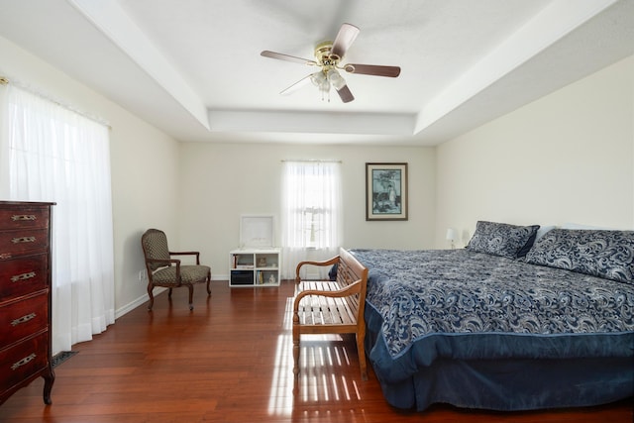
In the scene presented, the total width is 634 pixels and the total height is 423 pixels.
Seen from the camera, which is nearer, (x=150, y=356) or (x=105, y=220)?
(x=150, y=356)

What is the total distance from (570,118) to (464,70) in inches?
42.5

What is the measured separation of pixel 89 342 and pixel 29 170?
5.14 feet

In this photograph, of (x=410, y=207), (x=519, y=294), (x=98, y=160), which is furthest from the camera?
(x=410, y=207)

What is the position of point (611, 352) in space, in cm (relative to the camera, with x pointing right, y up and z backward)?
(167, -80, -165)

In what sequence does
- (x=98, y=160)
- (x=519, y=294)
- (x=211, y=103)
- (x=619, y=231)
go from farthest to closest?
(x=211, y=103)
(x=98, y=160)
(x=619, y=231)
(x=519, y=294)

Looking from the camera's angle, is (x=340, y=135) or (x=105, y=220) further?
(x=340, y=135)

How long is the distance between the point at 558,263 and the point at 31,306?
361 centimetres

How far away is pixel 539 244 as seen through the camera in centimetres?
262

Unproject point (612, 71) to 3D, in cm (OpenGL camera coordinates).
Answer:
(243, 115, -239)

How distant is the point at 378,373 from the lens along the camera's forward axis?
1.77 meters

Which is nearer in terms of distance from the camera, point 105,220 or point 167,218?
point 105,220

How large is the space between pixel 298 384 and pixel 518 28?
316 centimetres

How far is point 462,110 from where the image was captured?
339cm

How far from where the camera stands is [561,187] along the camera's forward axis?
287 centimetres

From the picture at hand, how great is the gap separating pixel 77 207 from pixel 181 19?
1.87 m

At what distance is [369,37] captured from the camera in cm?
244

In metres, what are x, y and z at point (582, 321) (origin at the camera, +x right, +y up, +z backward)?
(1.54, -0.64, -1.68)

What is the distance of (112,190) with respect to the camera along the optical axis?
318 centimetres

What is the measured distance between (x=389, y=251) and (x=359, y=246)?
5.76 feet

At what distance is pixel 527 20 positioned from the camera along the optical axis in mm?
2199

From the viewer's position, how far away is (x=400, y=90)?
3.53 m

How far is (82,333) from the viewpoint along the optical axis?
264 centimetres
